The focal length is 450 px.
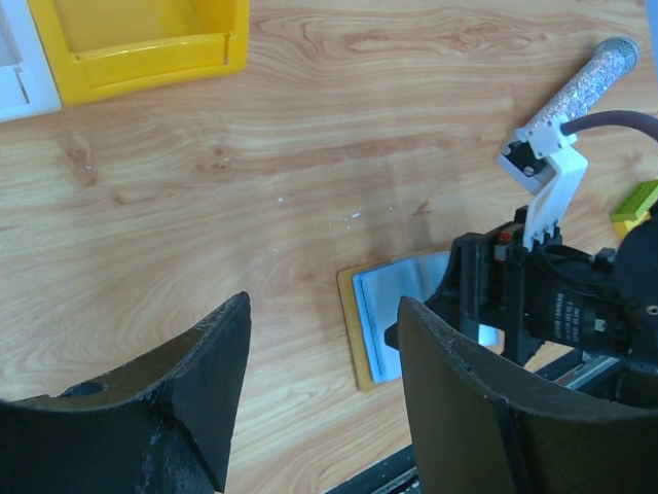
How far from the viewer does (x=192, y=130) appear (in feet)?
1.050

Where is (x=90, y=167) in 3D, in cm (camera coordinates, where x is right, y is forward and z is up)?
(-15.4, 28.6, 5.2)

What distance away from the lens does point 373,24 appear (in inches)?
16.00

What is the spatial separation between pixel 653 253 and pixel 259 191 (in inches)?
9.86

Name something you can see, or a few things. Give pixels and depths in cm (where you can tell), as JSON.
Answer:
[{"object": "holder", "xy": [348, 311], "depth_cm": 37.0}, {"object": "small green-yellow brick", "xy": [641, 198]}]

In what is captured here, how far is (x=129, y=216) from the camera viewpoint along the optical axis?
296mm

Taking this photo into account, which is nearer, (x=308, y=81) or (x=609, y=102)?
(x=308, y=81)

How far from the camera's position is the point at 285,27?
0.362m

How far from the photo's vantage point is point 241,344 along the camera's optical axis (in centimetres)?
12.8

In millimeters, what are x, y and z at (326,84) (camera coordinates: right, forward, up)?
(-2, 378, 137)

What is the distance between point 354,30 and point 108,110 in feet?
0.728

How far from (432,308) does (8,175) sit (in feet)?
0.901

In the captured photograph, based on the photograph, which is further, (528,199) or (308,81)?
(528,199)

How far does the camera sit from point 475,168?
1.507ft

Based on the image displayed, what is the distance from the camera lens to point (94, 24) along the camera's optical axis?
29.0cm

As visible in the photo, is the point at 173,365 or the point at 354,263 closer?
the point at 173,365

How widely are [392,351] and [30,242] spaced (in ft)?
0.903

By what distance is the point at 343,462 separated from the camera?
36.3cm
